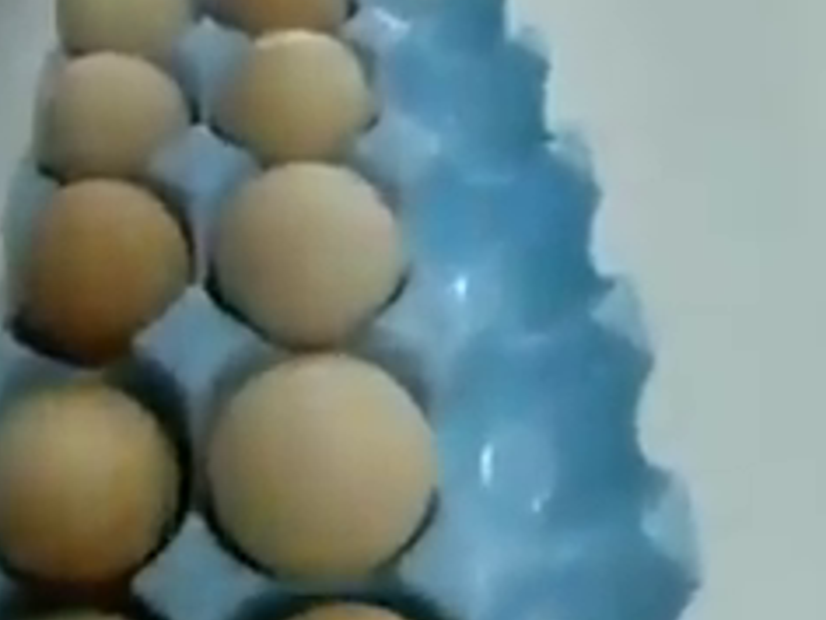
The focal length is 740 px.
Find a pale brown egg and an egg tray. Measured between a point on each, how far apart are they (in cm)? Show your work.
Pale brown egg: pixel (110, 253), depth ≈ 13.8 cm
Egg tray: pixel (554, 558), depth ≈ 13.5 cm
Difference across the image ≈ 10.5 cm
Depth difference = 13.8 − 13.5 = 0.3 cm
Distance = √(difference across the image² + depth difference²) = √(10.5² + 0.3²) = 10.5 cm
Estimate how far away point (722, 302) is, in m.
0.19
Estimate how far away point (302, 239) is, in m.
0.14
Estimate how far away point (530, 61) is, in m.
0.19
